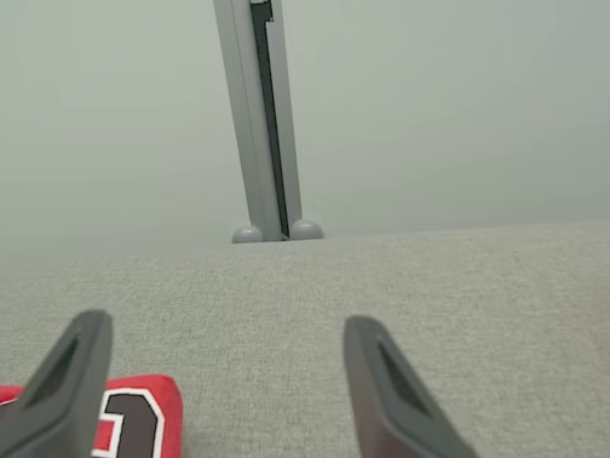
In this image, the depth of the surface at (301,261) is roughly 393 millimeters.
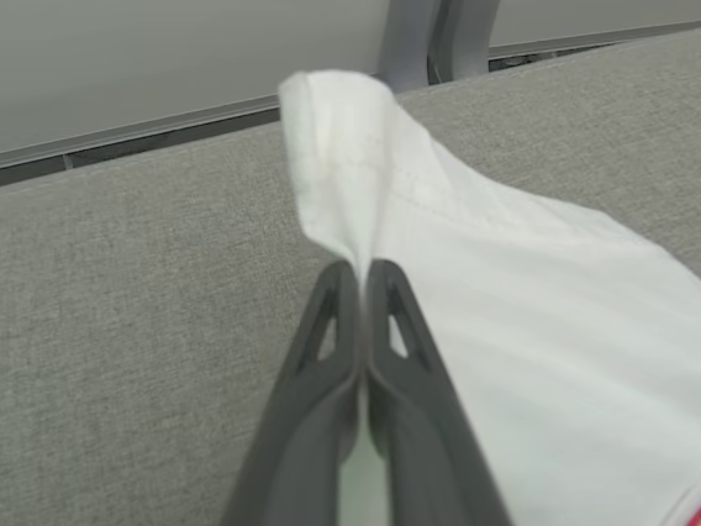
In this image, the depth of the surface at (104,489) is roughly 176 millimeters.
